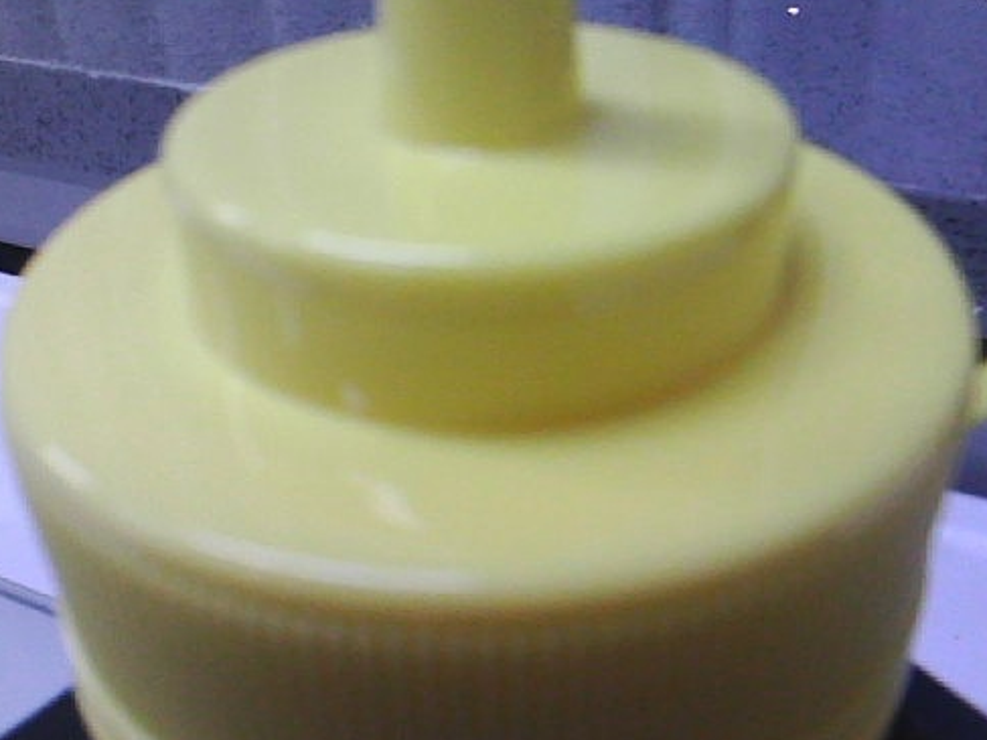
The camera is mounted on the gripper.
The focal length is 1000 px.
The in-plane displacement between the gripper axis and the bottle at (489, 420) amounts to 3 mm to the left and 48 mm up.
